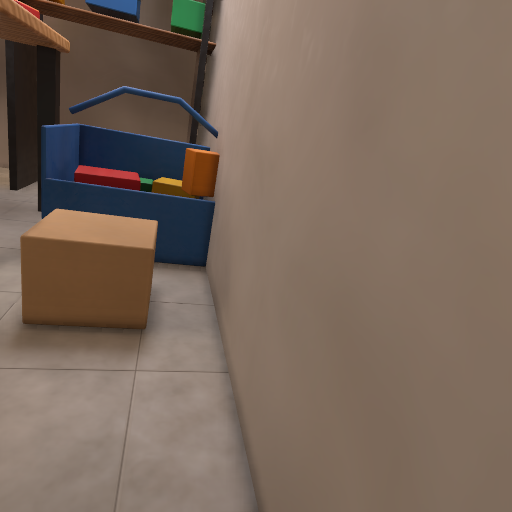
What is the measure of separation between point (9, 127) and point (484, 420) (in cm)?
226.1

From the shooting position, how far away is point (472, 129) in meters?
0.223

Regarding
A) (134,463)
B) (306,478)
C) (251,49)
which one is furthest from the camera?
(251,49)

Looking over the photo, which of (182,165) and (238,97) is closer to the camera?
(238,97)

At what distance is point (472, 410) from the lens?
0.665 ft

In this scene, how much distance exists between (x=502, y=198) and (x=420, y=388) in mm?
130

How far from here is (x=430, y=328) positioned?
0.786ft

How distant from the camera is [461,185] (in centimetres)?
22.7

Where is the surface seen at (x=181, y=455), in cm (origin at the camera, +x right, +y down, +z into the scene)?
(-12.2, 32.8, 59.6)

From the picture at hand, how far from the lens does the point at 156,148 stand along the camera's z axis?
162.8 cm

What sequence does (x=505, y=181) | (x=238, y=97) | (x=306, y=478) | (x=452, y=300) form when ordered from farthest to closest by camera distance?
(x=238, y=97)
(x=306, y=478)
(x=452, y=300)
(x=505, y=181)

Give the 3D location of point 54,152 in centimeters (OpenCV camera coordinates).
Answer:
(-68.6, -35.3, 123.7)

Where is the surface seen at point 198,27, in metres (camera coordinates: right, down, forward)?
(-0.303, -1.206, 1.916)

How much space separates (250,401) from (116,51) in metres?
2.477

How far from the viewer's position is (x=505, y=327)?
7.43 inches

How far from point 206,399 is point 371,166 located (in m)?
0.580

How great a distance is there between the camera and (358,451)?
0.997 feet

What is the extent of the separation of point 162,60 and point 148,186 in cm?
133.8

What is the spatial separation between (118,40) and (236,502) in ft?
8.610

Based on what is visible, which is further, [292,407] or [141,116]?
[141,116]

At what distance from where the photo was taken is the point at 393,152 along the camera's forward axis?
299 millimetres

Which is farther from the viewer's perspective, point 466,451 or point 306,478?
point 306,478

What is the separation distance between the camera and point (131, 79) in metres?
2.402
